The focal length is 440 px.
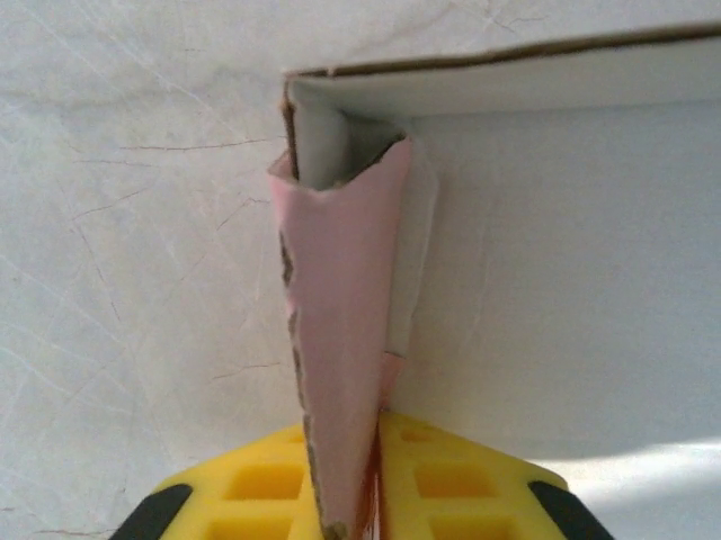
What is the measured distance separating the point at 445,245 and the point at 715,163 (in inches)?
3.12

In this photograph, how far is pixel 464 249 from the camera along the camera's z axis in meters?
0.115

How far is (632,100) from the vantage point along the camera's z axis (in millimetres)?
116

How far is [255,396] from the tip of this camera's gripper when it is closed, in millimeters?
32

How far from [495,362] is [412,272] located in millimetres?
33

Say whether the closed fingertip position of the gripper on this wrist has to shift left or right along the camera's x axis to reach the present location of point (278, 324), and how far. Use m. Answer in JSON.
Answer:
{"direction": "left", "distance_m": 0.020}

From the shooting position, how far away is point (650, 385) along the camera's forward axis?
12.2cm

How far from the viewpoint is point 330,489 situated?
61 millimetres

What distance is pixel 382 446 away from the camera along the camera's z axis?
7.5cm

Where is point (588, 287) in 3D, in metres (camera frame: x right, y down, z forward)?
(0.063, 0.004, 0.119)

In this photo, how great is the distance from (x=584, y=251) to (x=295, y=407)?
0.087 metres

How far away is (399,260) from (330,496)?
0.212 feet

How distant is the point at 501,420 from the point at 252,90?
0.107m

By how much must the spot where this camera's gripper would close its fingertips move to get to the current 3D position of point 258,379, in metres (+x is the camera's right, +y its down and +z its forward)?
(-0.025, -0.008, 0.019)

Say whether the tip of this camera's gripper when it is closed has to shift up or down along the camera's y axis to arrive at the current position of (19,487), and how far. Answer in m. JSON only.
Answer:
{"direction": "down", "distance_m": 0.018}

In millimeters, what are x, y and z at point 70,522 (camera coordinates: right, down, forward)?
(-71, 63, 109)

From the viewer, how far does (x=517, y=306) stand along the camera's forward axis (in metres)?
0.117

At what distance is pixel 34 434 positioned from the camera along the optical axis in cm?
10.8

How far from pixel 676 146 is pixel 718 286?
41 millimetres

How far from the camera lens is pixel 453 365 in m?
0.116

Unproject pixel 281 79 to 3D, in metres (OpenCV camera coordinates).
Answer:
(-0.018, -0.047, 0.108)

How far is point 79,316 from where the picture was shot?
10.7 cm
